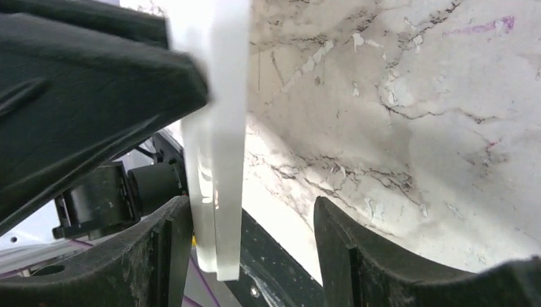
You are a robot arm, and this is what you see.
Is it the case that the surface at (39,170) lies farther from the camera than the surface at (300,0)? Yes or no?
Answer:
No
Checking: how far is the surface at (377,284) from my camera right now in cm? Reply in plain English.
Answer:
The surface at (377,284) sits 6.3 centimetres from the camera.
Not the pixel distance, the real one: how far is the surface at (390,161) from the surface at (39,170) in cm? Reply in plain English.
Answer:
In the real scene, the surface at (390,161) and the surface at (39,170) are separated by 15.7 centimetres, point to point.
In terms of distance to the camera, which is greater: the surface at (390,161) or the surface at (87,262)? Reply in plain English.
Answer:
Between the surface at (390,161) and the surface at (87,262), the one lying at greater depth is the surface at (390,161).
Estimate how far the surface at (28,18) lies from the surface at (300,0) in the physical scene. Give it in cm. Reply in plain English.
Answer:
The vector from the surface at (300,0) to the surface at (28,18) has a length of 17.0 centimetres.
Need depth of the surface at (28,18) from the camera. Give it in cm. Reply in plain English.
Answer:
The estimated depth of the surface at (28,18) from the camera is 7.2 centimetres.
